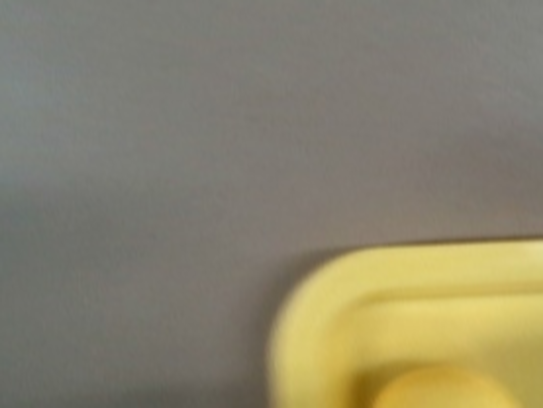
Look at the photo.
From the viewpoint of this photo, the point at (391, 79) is 26 centimeters away.
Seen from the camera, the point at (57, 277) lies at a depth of 29 centimeters.
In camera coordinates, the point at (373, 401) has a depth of 28 centimeters.
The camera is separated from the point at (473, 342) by 27 centimeters.
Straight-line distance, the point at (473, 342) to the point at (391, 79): 10 centimeters.
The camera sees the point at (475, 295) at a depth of 27 centimeters.
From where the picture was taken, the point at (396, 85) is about 26 centimeters away.
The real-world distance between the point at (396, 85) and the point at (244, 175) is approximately 6 centimeters.
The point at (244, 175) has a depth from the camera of 27 centimeters.
